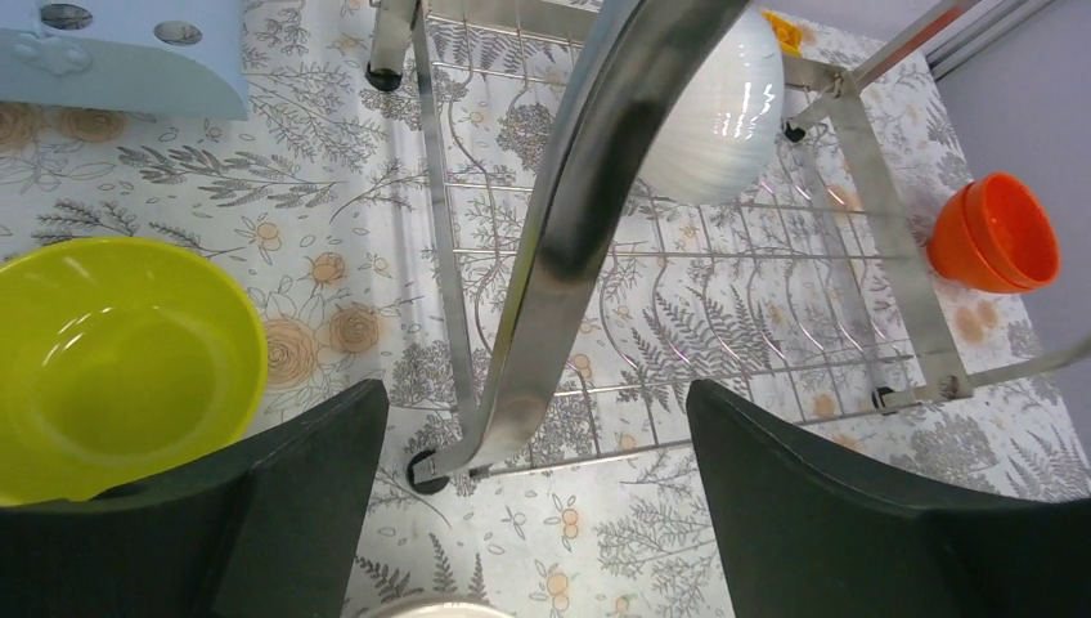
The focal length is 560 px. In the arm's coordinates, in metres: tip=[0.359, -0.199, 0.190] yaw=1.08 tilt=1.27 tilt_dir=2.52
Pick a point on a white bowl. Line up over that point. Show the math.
White bowl: pixel (714, 147)
Going straight down, the gripper lands at: (529, 390)
Offset right in the picture: about 0.126 m
Offset up in the picture: about 0.159 m
Picture right, in the arm's axes = (cos(yaw), sin(yaw)) = (cos(1.08), sin(1.08)) = (0.471, 0.882)
Picture up, in the arm's axes = (-sin(yaw), cos(yaw)) = (-0.882, 0.471)
Move = offset right * picture right + offset up * picture up = 0.126 * (0.471, 0.882) + 0.159 * (-0.882, 0.471) = (-0.081, 0.186) m
New position = tip + move = (0.359, -0.199) + (-0.081, 0.186) = (0.278, -0.013) m
Distance to move = sqrt((-0.081)^2 + 0.186^2) = 0.203 m
Lined up before the move (within 0.02 m)? 0.203 >= 0.02, so no
